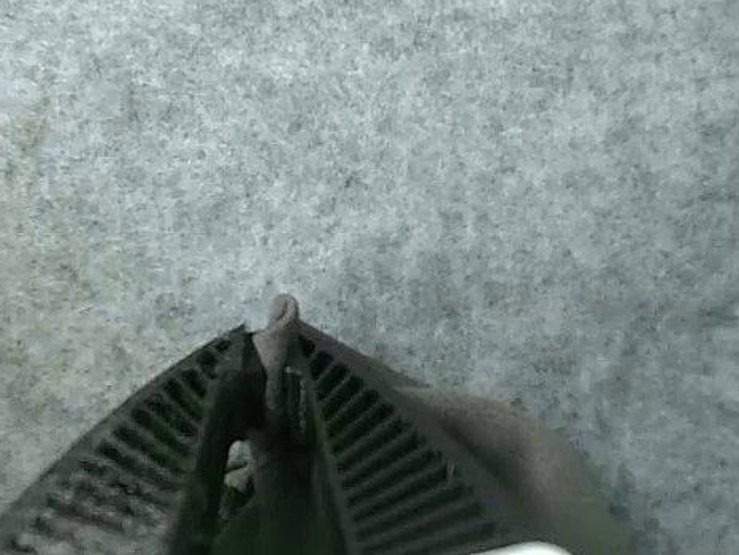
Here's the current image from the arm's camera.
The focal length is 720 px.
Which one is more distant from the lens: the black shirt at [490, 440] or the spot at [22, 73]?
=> The spot at [22, 73] is more distant.
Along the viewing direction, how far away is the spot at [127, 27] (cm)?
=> The depth is 14.9 cm.
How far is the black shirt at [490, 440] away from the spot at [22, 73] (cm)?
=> Around 12.2 cm, point to point.
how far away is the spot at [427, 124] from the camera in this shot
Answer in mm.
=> It's 141 mm away.
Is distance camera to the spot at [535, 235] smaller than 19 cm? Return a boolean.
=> True
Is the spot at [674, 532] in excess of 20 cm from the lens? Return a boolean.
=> False
